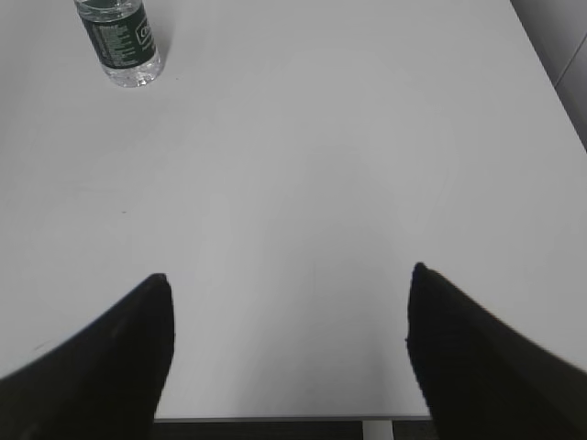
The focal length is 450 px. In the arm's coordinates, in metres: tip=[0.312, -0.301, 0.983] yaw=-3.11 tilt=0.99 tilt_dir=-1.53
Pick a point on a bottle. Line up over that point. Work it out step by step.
Bottle: pixel (120, 38)
Where the gripper would land: (287, 413)
Error right in the picture ≈ -0.158 m
Error up in the picture ≈ 0.324 m
Picture right, in the arm's axes = (cos(yaw), sin(yaw)) = (cos(-3.11), sin(-3.11)) = (-1.000, -0.032)
Picture up, in the arm's axes = (-sin(yaw), cos(yaw)) = (0.032, -1.000)
Move = error right × picture right + error up × picture up = -0.158 × (-1.000, -0.032) + 0.324 × (0.032, -1.000) = (0.168, -0.319) m
New position = tip + move = (0.312, -0.301) + (0.168, -0.319) = (0.480, -0.620) m
Length of the move = √(0.168² + (-0.319)²) = 0.361 m
Lined up to begin with (within 0.02 m)? 0.361 ≥ 0.02, so no
